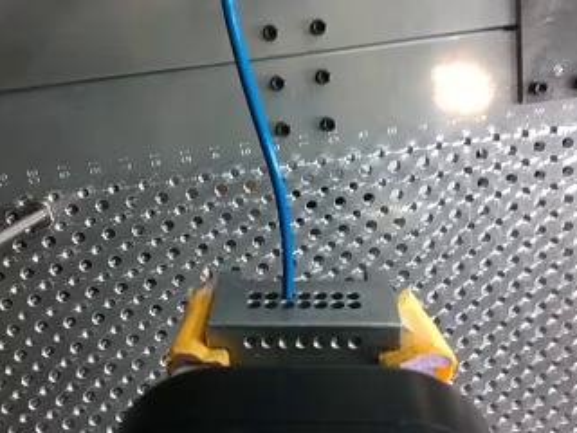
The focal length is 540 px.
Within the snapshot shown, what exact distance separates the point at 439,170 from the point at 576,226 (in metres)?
0.110

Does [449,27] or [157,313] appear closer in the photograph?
[449,27]

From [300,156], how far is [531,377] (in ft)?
0.815

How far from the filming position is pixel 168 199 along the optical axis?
0.370 meters

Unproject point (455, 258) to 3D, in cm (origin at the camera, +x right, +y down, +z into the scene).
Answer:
(12.0, 3.1, 38.9)

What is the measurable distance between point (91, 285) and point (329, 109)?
0.204 meters

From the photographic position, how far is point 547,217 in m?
0.386

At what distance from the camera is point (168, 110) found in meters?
0.356

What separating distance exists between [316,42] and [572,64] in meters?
0.169

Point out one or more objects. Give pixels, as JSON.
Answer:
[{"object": "grey connector", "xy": [305, 313]}, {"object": "blue cable", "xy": [267, 152]}]

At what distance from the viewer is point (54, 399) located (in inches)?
15.71

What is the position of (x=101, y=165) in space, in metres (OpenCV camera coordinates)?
(-0.123, -0.034, 0.362)

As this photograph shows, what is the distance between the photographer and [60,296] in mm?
384

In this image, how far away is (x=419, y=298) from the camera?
395mm

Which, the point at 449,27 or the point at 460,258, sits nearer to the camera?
the point at 449,27

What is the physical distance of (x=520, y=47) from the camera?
14.02 inches

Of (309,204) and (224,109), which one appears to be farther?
(309,204)

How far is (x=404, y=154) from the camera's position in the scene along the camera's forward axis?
0.370 meters
